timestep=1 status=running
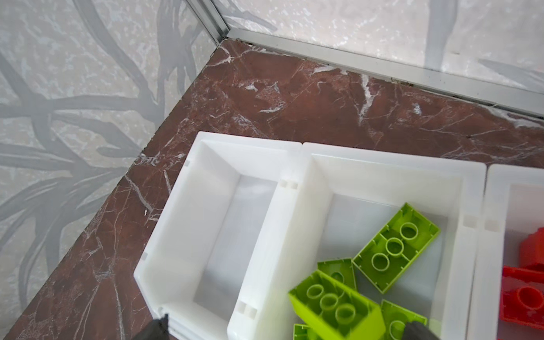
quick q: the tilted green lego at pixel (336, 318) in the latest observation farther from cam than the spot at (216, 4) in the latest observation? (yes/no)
No
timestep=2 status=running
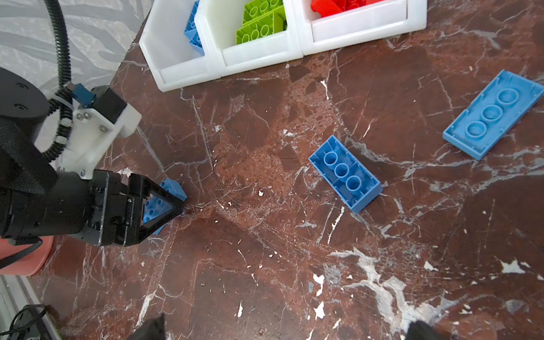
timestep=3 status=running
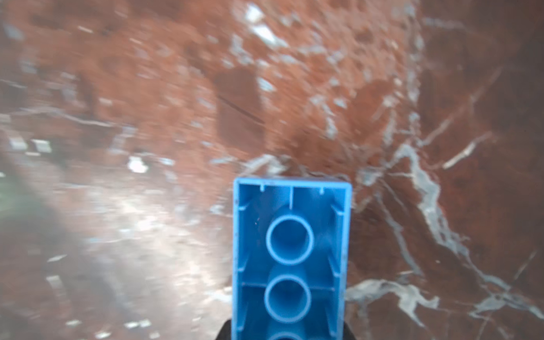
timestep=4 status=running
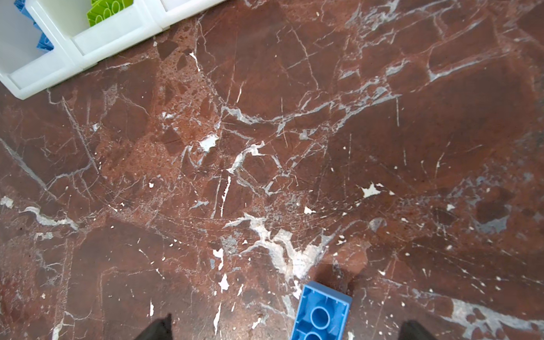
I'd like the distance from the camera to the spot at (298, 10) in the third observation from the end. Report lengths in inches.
10.8 inches
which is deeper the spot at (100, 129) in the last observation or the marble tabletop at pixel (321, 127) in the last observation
The spot at (100, 129) in the last observation
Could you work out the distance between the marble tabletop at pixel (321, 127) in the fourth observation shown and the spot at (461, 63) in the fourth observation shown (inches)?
4.3 inches
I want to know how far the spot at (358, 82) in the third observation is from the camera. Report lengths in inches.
4.0 inches
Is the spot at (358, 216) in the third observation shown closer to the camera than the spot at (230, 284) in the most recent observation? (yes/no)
Yes
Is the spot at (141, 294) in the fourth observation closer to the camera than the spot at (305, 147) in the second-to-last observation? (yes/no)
No
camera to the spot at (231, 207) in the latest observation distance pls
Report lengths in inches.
9.4 inches
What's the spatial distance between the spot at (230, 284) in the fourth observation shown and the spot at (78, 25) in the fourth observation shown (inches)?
12.8 inches
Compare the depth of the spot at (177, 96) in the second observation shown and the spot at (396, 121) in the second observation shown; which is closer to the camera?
The spot at (396, 121) in the second observation shown
